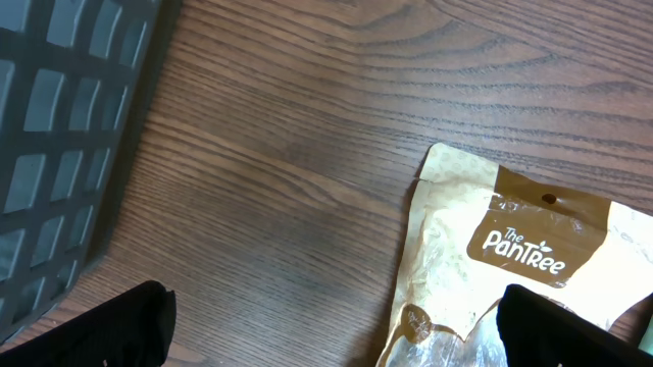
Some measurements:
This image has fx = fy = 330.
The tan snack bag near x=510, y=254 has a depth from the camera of 0.207 m.
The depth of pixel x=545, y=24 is 0.207 m.
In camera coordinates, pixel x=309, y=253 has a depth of 0.239 m.
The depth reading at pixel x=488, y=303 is 0.201 m.
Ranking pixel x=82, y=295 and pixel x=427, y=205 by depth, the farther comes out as pixel x=82, y=295.
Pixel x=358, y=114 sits 0.224 m from the camera.
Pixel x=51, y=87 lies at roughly 0.137 m from the camera.
